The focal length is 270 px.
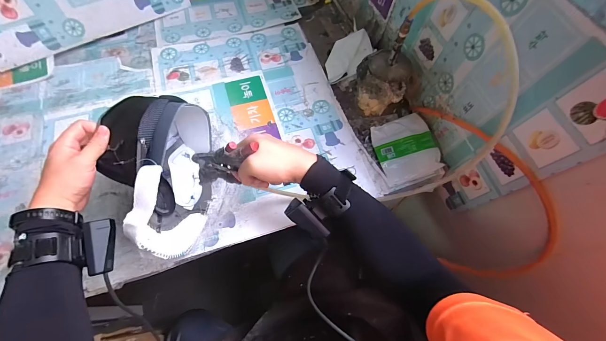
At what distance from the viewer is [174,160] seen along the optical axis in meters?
0.51

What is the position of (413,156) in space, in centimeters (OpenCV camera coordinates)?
(22.7, -2.9, 54.7)

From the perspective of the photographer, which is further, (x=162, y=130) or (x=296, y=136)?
(x=296, y=136)

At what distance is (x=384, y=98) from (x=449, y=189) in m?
0.26

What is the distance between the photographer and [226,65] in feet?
2.17

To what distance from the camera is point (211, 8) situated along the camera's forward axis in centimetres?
76.1

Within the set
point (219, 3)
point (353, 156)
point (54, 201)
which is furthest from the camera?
point (219, 3)

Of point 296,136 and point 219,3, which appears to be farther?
point 219,3

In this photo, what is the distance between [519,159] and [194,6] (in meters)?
0.86

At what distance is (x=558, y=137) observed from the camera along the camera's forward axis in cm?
36.0

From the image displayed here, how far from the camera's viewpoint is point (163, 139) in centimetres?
36.2

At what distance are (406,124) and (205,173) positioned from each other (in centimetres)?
42.6

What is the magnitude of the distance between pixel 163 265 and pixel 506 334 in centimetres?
47.5

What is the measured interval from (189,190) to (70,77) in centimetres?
44.5

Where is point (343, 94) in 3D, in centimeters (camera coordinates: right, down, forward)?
(9.5, -18.1, 63.0)

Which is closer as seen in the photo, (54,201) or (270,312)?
(54,201)

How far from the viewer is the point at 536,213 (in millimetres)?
414

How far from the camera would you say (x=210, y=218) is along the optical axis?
48.8 centimetres

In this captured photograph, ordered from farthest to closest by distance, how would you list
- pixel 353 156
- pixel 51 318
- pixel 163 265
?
pixel 353 156
pixel 163 265
pixel 51 318

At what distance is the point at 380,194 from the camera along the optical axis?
529 mm

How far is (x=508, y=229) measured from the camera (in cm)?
46.8

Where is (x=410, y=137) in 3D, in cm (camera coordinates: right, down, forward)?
(22.7, -7.0, 56.0)

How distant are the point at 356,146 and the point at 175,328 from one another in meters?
0.64
